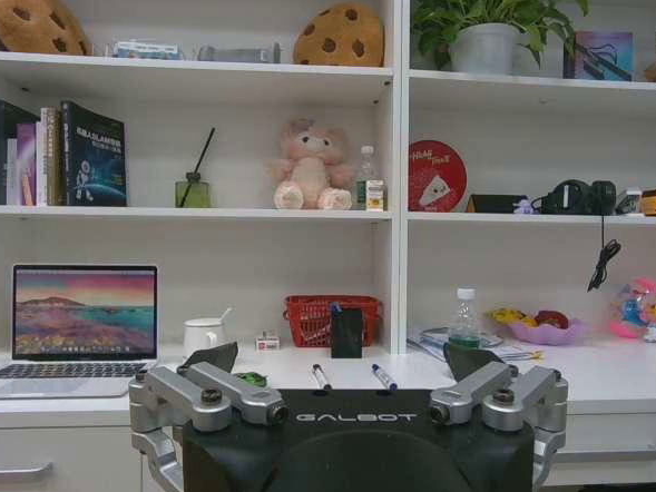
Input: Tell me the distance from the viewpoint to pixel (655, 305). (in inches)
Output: Estimated at 47.9in.
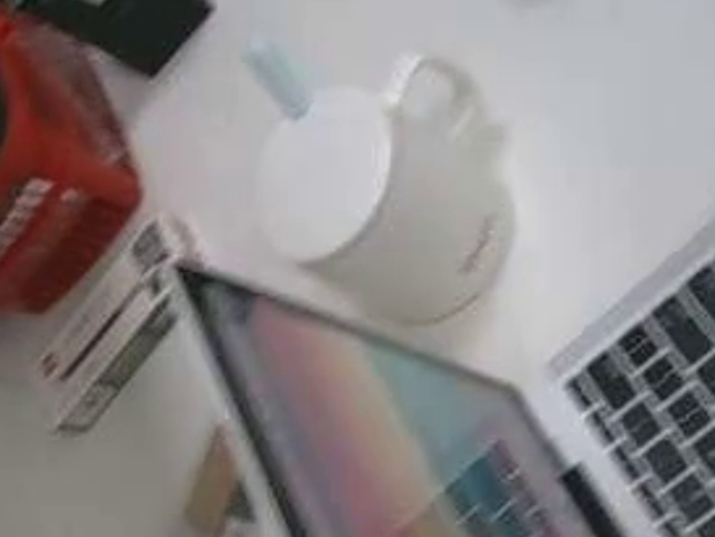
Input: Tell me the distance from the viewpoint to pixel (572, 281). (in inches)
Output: Estimated at 18.5in.
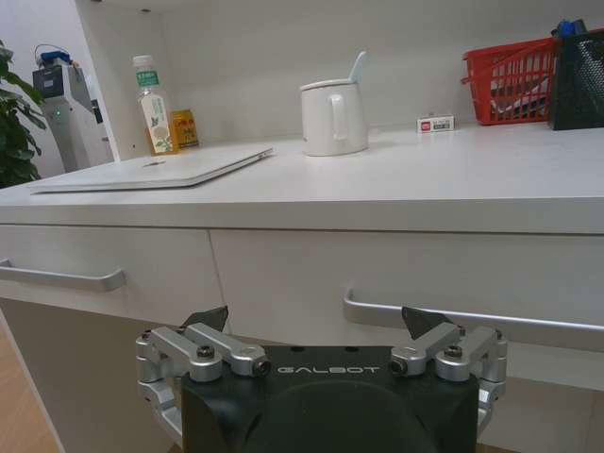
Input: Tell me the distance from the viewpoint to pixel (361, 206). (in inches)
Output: Estimated at 11.0in.
